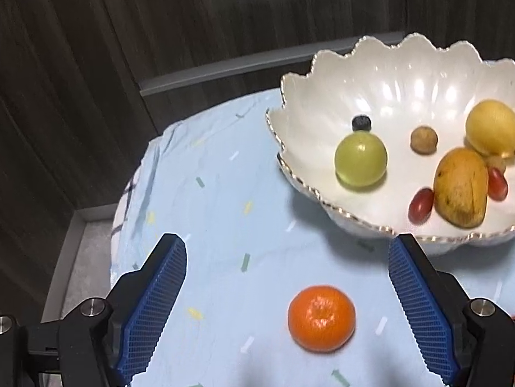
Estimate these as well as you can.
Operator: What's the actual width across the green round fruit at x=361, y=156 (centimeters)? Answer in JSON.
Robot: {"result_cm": 4.6}
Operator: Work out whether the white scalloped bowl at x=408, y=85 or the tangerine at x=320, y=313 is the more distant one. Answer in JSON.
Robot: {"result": "white scalloped bowl"}
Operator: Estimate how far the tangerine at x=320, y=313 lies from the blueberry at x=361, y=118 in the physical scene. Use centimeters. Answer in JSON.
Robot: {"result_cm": 22.2}
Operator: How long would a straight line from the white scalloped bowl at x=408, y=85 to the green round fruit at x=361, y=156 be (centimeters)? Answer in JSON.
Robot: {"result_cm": 15.4}
